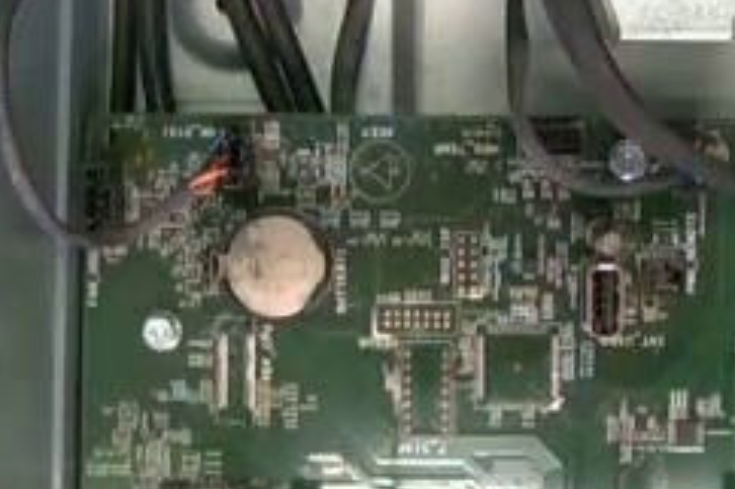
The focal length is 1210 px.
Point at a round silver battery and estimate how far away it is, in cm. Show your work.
Position in the image: (277, 253)
Edges: (238, 302), (311, 229)
Apparent span = √((311 − 238)² + (302 − 229)²) = 103 px
Actual span ≈ 2.1 cm
Depth = focal length × actual span ÷ apparent span = 1210 × 2.1 ÷ 103 = 24.7 cm
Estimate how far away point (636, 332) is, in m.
0.25
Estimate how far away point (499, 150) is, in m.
0.25
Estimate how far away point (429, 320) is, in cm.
24.6
